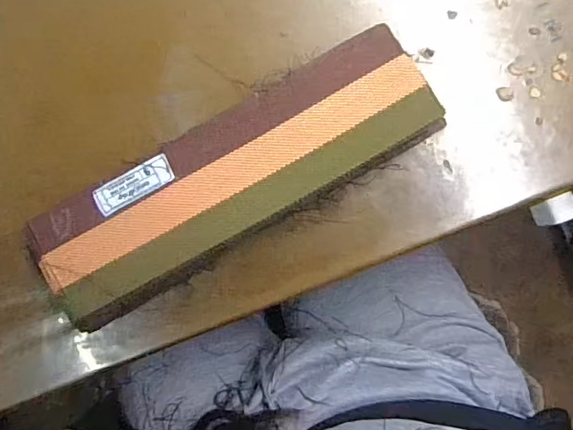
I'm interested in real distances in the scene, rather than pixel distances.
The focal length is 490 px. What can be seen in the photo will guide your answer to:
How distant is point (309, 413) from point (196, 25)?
328mm

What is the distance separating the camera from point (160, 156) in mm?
337

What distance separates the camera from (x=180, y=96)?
38.8 centimetres

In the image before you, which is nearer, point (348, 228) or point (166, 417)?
point (348, 228)

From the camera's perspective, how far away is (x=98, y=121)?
0.395 meters

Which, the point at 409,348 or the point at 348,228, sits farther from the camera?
the point at 409,348

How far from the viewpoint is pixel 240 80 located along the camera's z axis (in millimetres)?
382

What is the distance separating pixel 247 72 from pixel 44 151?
0.174 meters

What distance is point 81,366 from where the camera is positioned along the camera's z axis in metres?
0.376

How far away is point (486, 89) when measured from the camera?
37.7 centimetres

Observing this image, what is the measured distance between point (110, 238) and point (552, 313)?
108.5 cm

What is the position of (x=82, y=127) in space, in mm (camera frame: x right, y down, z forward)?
(-165, -70, 396)

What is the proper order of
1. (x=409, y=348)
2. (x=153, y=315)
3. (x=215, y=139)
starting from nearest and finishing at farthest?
(x=215, y=139), (x=153, y=315), (x=409, y=348)

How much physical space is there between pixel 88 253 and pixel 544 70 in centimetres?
36.3

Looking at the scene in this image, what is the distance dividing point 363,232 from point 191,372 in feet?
0.829

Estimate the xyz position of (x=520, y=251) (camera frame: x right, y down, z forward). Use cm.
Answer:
(52.6, 8.4, 109.1)

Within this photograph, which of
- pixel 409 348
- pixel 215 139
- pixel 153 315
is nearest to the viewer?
pixel 215 139

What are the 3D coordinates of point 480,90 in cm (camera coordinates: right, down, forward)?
(14.8, -9.4, 37.7)

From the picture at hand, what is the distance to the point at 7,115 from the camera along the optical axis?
1.289 ft

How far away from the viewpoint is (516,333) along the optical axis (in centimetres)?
107.4

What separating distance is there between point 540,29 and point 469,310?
27.1cm

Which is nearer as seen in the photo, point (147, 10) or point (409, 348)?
point (147, 10)

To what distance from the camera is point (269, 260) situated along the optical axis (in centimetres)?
37.4
